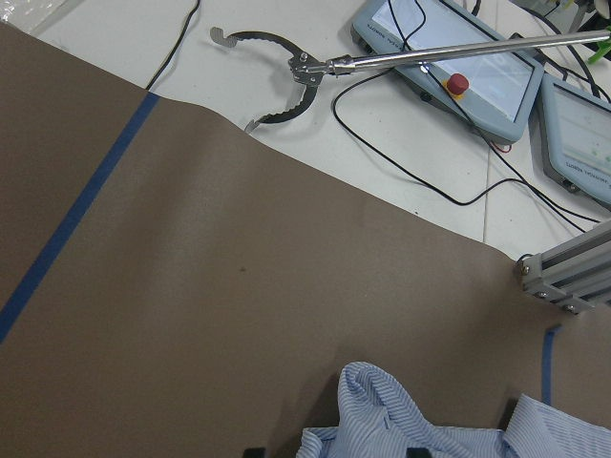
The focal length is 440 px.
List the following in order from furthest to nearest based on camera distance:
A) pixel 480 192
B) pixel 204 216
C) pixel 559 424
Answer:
pixel 480 192 > pixel 559 424 > pixel 204 216

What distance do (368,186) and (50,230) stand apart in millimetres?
361

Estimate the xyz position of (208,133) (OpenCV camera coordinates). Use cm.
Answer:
(-8.1, -8.2, 37.0)

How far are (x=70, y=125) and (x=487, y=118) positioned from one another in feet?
1.794

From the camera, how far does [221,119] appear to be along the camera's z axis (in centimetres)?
38.0

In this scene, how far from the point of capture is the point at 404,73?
0.629 metres

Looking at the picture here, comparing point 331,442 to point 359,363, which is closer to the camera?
point 331,442

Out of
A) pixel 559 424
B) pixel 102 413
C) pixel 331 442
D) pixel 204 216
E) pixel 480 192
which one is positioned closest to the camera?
pixel 102 413

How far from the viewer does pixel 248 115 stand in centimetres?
53.3

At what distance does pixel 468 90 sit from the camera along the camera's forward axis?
2.162 feet

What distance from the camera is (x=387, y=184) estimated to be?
563mm

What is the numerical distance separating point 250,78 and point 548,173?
1.546 feet

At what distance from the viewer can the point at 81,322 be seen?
10.80 inches

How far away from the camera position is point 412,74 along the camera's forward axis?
62.9 cm

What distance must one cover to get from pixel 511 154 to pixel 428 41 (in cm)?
21.4

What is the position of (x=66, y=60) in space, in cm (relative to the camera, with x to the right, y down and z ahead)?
(-19.1, -13.6, 35.2)

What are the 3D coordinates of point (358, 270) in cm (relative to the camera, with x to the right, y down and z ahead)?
(4.3, 3.2, 36.3)

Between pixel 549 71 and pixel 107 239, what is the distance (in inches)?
32.62

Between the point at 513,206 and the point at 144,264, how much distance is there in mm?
520

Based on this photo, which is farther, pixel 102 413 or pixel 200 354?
pixel 200 354

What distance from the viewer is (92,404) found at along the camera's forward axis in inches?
10.15

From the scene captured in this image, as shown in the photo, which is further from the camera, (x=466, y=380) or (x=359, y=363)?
(x=466, y=380)

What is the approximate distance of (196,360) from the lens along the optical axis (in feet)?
0.947
